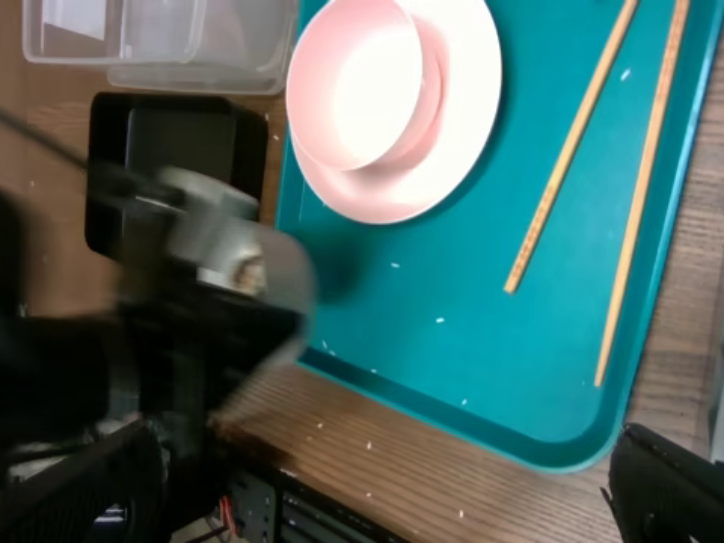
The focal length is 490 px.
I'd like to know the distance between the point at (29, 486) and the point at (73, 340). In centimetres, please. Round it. roughly 17 cm
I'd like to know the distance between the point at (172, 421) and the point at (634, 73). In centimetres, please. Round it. roughly 31 cm
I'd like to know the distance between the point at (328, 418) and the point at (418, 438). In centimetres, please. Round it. roughly 9 cm
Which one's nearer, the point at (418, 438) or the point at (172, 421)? the point at (172, 421)
